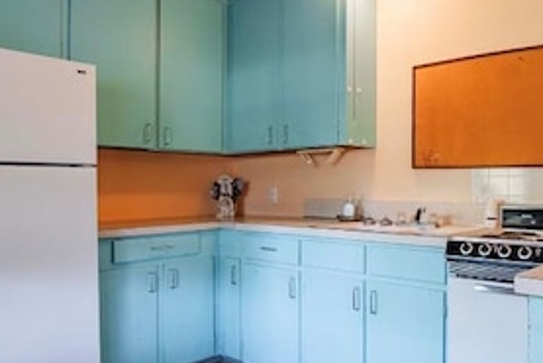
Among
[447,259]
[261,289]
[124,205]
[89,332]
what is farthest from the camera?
[124,205]

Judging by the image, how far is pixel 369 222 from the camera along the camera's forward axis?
10.3 ft

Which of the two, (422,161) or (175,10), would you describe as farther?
(175,10)

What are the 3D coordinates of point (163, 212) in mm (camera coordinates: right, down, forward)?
(-742, 238, 3846)

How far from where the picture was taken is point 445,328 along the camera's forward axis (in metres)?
2.20

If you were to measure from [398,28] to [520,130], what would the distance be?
3.32 ft

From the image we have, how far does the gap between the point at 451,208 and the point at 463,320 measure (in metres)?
0.88

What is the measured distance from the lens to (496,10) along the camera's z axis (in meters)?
2.67

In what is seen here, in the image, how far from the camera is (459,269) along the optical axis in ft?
7.01

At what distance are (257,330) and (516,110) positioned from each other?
6.31ft

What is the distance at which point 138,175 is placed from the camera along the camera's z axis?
12.2ft

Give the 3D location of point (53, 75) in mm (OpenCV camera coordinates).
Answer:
(-960, -471, 2515)

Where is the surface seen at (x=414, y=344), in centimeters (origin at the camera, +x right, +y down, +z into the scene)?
(69, 77, 232)

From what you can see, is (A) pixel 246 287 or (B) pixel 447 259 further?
(A) pixel 246 287

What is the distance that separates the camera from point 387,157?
10.5ft

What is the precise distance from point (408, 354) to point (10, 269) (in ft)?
5.93

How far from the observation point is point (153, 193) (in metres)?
3.80

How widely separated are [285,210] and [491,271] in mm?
1948

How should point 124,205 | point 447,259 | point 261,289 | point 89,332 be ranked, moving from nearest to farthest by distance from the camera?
point 447,259
point 89,332
point 261,289
point 124,205

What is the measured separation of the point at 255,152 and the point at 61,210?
147 centimetres

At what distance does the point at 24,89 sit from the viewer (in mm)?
2426

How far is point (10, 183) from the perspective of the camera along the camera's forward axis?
7.80ft
